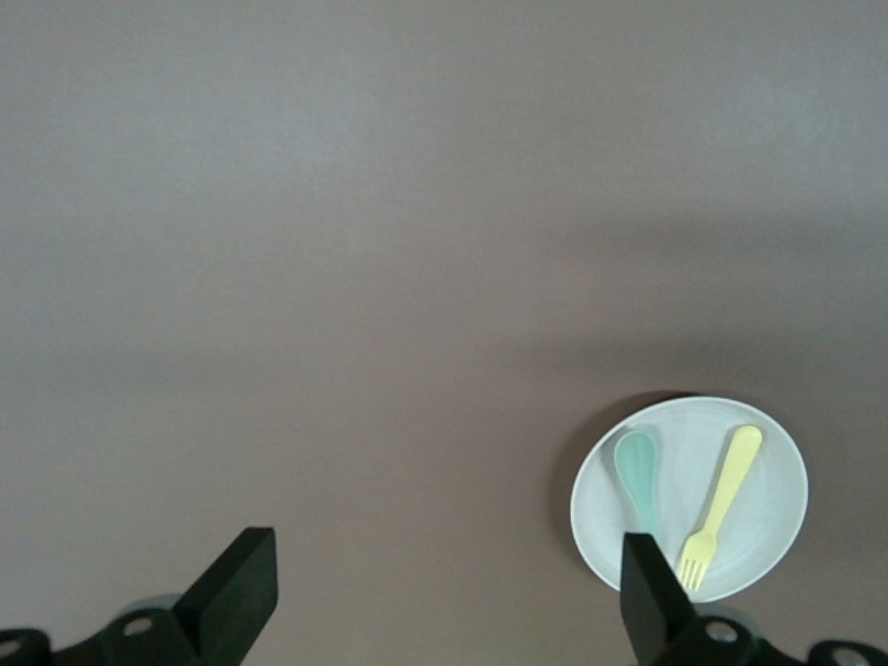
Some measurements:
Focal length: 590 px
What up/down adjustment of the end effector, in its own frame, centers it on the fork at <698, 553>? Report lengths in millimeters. 154 millimeters down
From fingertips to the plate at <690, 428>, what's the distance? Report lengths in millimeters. 376 millimeters
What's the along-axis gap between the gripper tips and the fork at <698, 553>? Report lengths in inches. 13.5 inches
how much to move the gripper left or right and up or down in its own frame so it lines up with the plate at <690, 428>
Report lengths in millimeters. 182 millimeters to the right, 37 millimeters down
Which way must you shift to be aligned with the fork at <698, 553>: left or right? right
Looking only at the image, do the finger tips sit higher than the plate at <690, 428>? no
